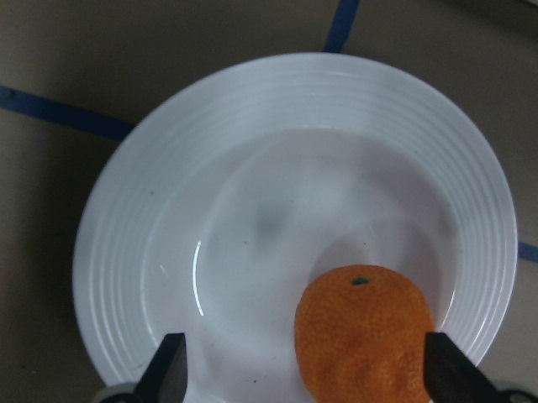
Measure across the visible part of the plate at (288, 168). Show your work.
Actual span: about 21.2 cm
Edge pixels: (79, 228), (515, 228)
Span in pixels = 515 - 79 = 436 px
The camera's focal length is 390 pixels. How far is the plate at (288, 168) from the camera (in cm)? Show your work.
Distance = focal length * actual span / span in pixels = 390 * 21.2 / 436 = 19.0 cm
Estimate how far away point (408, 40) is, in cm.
19.8
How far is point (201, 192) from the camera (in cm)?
18.5
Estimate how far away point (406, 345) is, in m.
0.17
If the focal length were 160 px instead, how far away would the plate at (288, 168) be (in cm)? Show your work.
Distance = focal length * actual span / span in pixels = 160 * 21.2 / 436 = 7.8 cm
